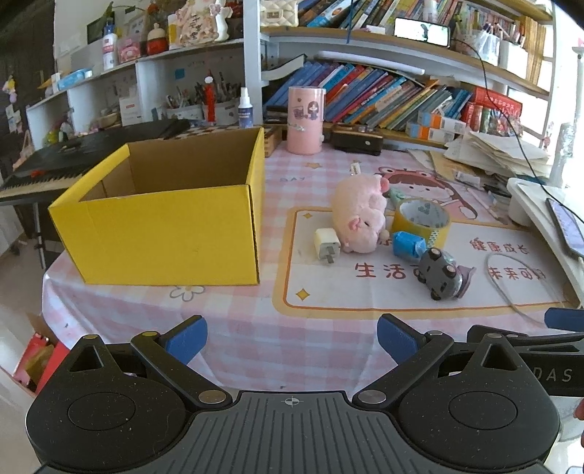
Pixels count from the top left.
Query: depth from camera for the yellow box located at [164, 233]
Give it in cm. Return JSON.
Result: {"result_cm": 24.3}
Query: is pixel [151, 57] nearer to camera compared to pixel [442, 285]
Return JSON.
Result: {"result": false}
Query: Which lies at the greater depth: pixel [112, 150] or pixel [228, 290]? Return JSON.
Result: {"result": "pixel [112, 150]"}
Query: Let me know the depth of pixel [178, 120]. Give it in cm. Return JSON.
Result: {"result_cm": 72.8}
